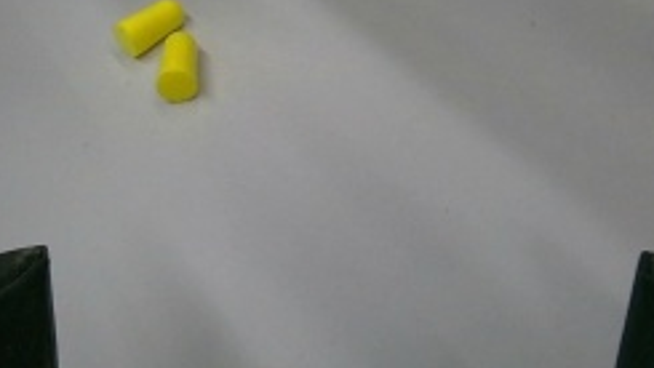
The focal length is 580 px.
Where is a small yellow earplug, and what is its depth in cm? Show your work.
Position in the image: (153, 22)
Opposite edges: (118, 43), (182, 11)
Span in pixels = sqrt((182 - 118)^2 + (43 - 11)^2) = 72 px
Physical span ≈ 2.5 cm
Depth = focal length * physical span / span in pixels = 580 * 2.5 / 72 = 20.1 cm
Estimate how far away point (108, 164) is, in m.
0.174
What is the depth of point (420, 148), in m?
0.162
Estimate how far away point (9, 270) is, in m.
0.078
